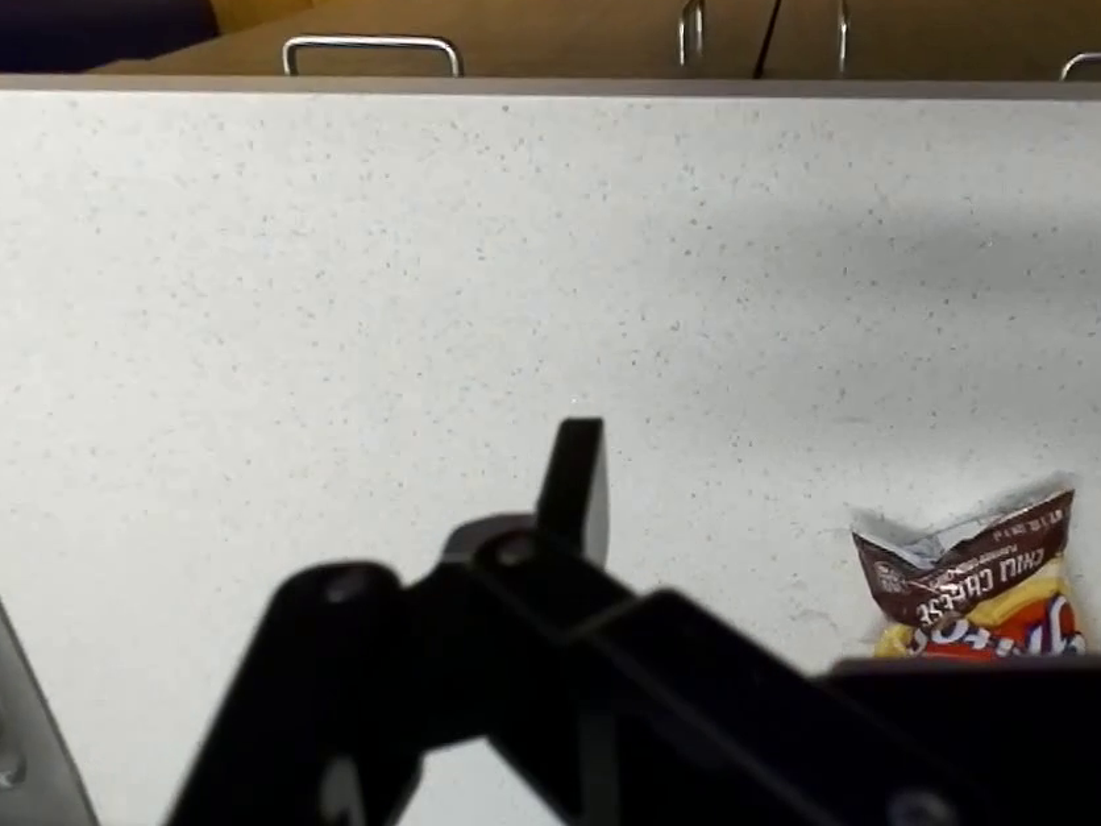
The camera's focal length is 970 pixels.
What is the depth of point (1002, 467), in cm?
47.3
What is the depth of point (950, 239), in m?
0.429
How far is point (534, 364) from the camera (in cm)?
48.4
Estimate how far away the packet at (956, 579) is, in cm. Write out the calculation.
Actual span ≈ 9.7 cm
Edges: (869, 588), (1063, 570)
Span in the image = √((1063 − 869)² + (588 − 570)²) = 195 px
Depth = focal length × actual span / span in the image = 970 × 9.7 / 195 = 48.3 cm
